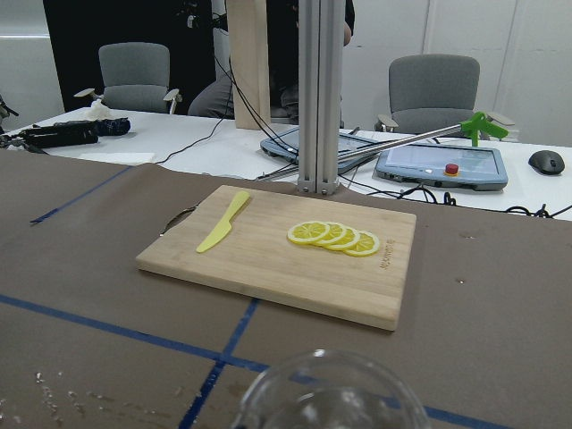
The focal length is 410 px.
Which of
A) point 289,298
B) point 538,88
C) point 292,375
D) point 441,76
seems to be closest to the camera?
point 292,375

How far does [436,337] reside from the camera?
0.428 meters

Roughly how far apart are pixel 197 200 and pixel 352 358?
16.33 inches

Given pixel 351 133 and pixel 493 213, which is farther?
pixel 351 133

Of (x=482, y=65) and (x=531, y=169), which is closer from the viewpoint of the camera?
(x=531, y=169)

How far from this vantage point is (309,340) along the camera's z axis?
42.7 centimetres

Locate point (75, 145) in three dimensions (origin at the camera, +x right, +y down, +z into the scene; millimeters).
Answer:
(-656, -210, 1280)

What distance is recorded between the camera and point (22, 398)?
371 millimetres

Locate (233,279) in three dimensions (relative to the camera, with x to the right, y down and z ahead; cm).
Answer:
(-6.3, 7.9, 49.1)

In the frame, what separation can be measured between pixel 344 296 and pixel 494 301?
0.176 m

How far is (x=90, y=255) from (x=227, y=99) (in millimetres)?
1140

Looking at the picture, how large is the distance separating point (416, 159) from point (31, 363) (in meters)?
0.923

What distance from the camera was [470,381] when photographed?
15.02 inches

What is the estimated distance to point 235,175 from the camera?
3.488 ft

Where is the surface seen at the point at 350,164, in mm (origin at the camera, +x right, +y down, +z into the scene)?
(163, -125, 1056)

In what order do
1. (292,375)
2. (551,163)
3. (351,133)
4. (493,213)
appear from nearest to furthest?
(292,375) < (493,213) < (551,163) < (351,133)

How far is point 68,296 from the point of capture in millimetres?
494

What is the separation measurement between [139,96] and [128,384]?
2.500 m

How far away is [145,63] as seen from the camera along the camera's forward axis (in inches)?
100.35

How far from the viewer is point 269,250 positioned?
1.779 ft

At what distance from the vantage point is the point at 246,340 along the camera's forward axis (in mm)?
428

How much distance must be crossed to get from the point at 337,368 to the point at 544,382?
0.189 meters
